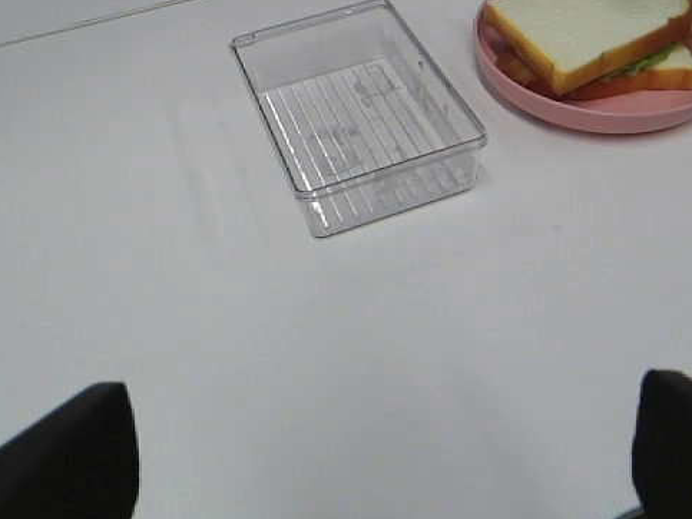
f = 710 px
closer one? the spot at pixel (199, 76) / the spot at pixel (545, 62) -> spot at pixel (545, 62)
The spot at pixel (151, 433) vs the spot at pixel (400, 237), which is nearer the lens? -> spot at pixel (151, 433)
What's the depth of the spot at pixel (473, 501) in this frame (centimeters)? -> 35.7
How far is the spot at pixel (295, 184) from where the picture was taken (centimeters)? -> 45.2
